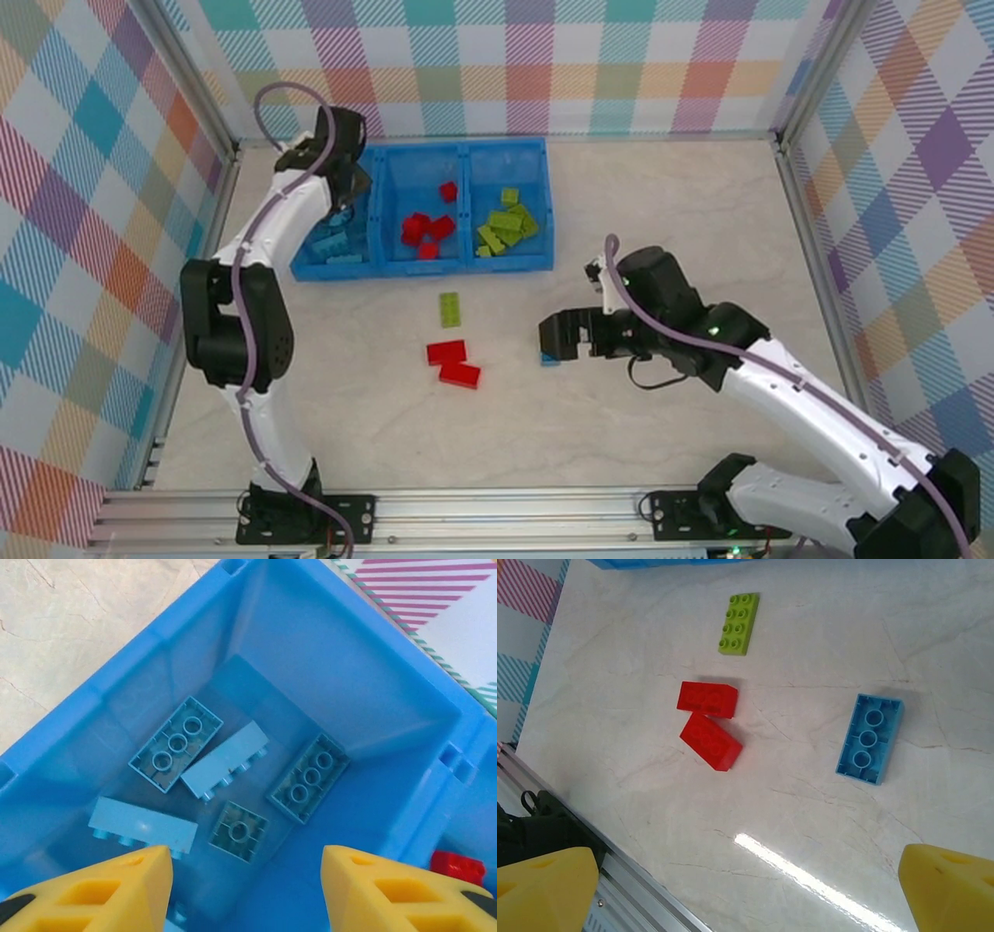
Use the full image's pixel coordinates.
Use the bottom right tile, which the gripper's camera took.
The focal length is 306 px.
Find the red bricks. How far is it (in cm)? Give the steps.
Location: (708, 700)
Endpoints: (705, 714), (711, 683)
Size in pixels = √((711 − 705)² + (714 − 683)²) = 32 px
Real size ≈ 3.2 cm
Distance = focal length × real size / size in pixels = 306 × 3.2 / 32 = 30.6 cm
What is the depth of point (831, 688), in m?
0.27
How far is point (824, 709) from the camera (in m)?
0.27
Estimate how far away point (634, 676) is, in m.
0.42
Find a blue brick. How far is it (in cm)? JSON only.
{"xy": [870, 738], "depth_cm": 22.8}
